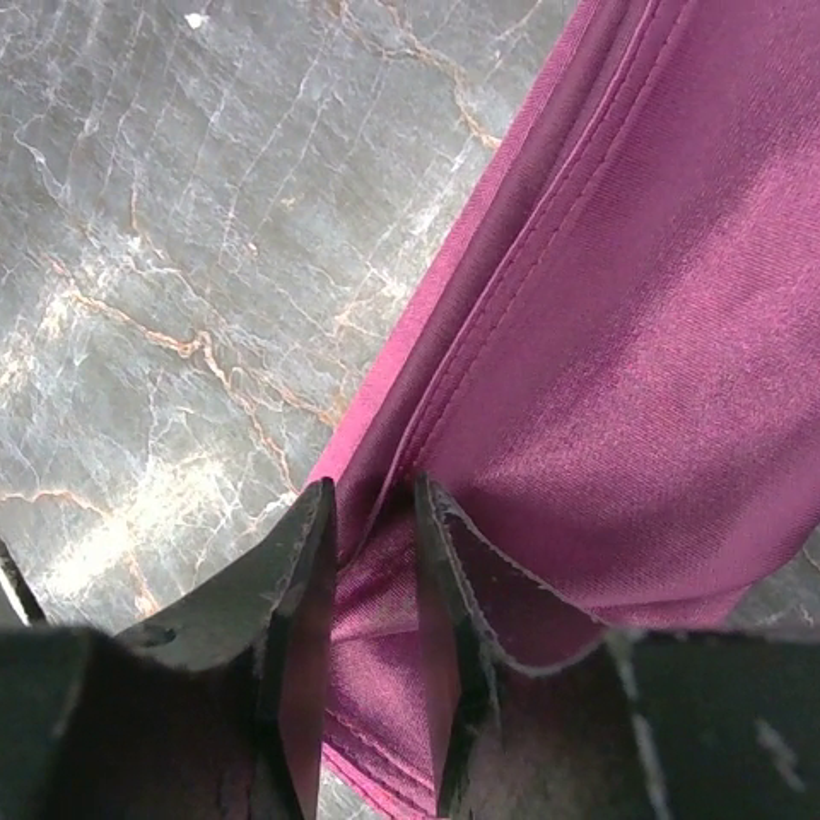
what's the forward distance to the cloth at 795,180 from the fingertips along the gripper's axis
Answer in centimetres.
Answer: 2.8 centimetres
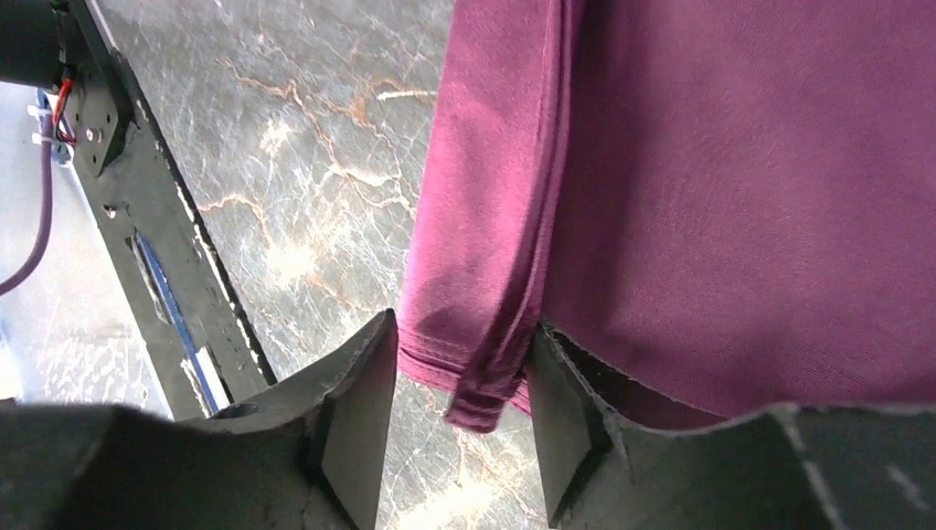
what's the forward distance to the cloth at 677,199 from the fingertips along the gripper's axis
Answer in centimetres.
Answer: 1.5 centimetres
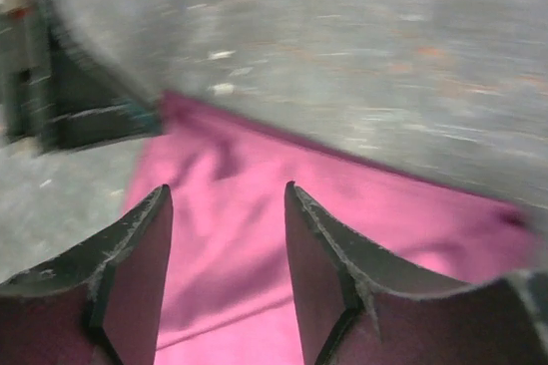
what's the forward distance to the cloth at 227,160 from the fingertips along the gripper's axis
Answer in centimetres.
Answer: 9.4 centimetres
